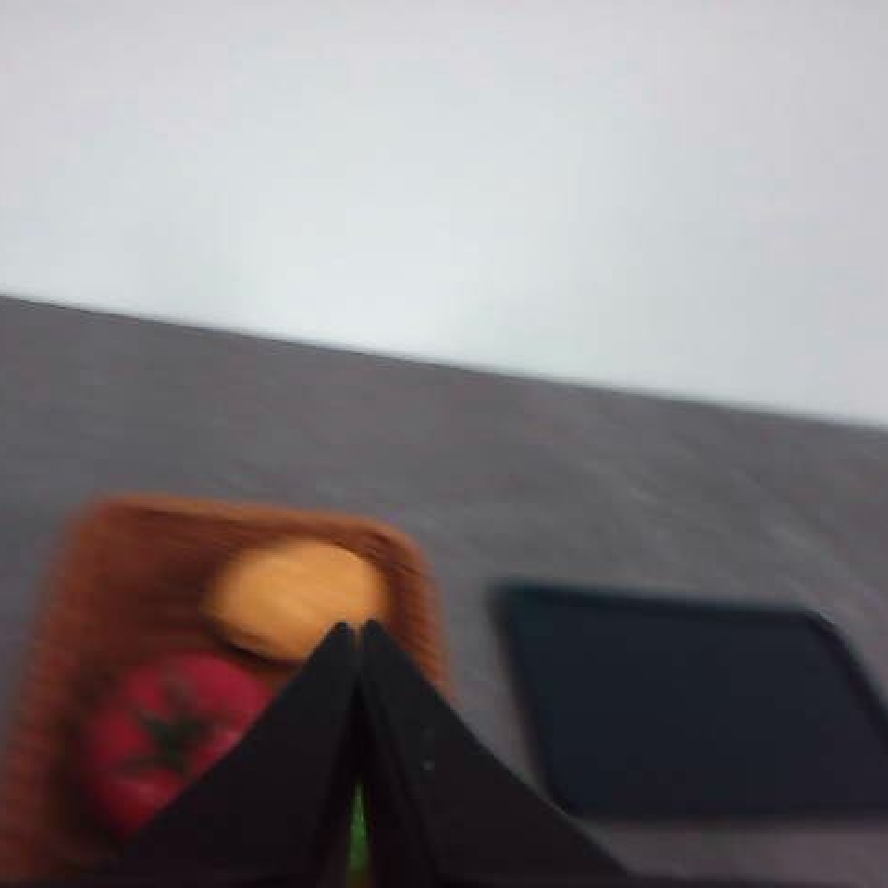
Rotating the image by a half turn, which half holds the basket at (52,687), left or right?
right
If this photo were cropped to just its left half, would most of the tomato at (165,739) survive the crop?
yes
